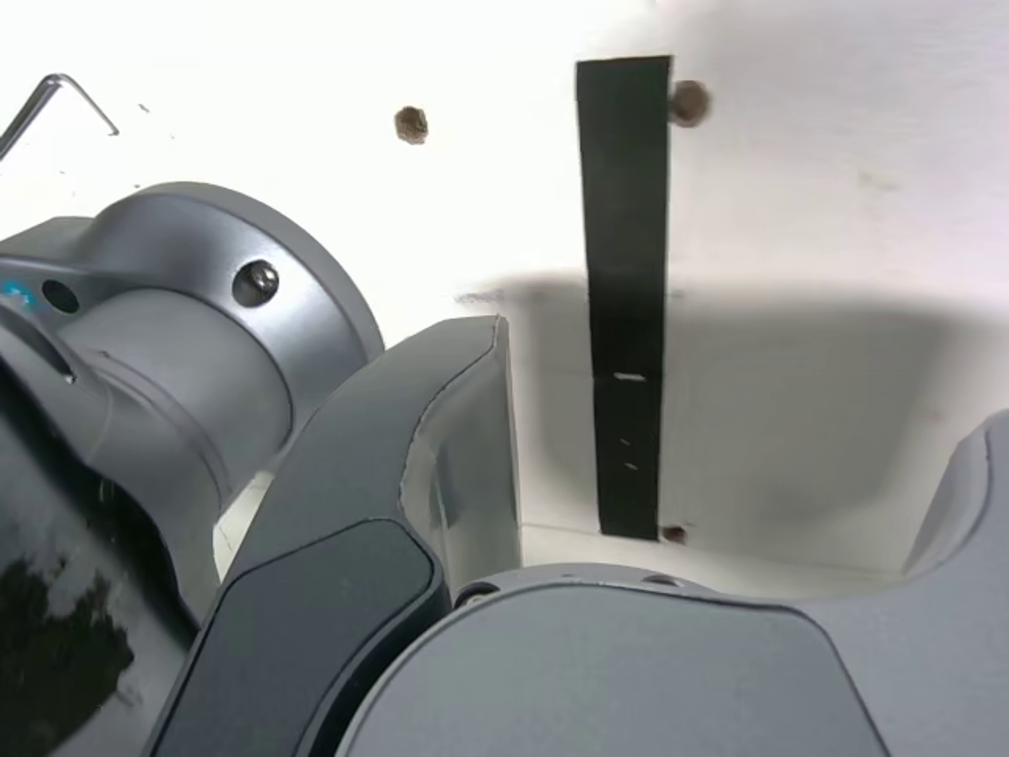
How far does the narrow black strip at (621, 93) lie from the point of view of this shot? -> around 13.2 centimetres
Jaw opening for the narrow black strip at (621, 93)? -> around 1.9 centimetres
